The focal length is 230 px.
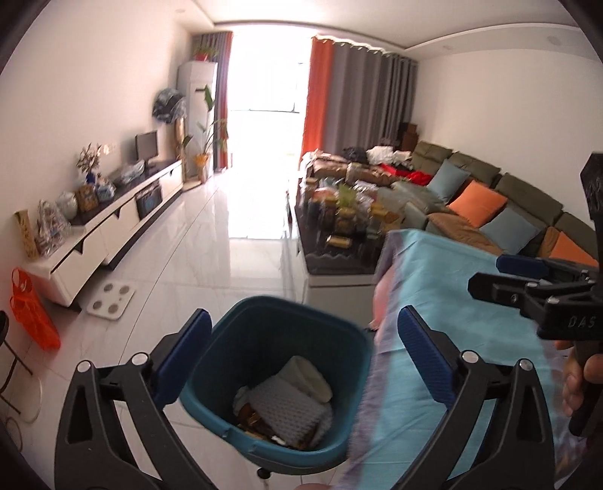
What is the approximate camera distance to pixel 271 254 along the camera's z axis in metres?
1.65

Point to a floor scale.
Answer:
(111, 301)

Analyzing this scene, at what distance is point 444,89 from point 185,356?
151.85 inches

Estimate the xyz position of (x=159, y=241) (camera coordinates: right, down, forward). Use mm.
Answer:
(-1163, -24, 1611)

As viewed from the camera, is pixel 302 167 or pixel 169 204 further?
pixel 302 167

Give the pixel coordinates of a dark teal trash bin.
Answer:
(241,331)

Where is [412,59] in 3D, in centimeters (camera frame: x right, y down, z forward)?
(187.0, -319.6, 269.3)

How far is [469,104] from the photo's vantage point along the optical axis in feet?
6.39

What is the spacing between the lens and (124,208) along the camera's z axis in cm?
128.7

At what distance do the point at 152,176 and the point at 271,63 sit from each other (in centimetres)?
266.2

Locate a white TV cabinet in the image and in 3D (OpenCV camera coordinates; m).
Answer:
(113, 226), at (-1.277, -0.123, 1.158)

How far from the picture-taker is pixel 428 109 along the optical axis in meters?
2.80

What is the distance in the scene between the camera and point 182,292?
3.915 ft

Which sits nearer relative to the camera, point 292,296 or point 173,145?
point 292,296

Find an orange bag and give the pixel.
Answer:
[30, 309]

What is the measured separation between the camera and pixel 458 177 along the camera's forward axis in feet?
6.30

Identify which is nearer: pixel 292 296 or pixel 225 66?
pixel 292 296

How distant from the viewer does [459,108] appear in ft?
7.06

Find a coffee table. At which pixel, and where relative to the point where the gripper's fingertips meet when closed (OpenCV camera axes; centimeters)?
(339, 264), offset (14.1, 4.2, 77.7)

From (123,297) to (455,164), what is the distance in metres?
3.24

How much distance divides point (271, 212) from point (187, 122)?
178.4 cm

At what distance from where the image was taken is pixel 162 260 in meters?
1.42

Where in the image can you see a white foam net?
(288,409)
